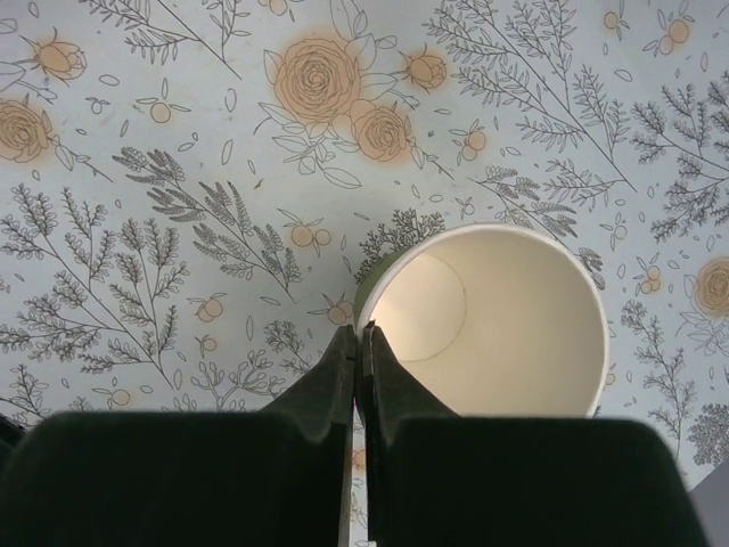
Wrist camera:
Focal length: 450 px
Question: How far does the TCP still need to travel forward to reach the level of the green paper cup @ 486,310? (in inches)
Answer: Roughly 1.6in ahead of the tips.

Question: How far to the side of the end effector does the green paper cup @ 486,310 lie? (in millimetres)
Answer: Roughly 58mm to the right.

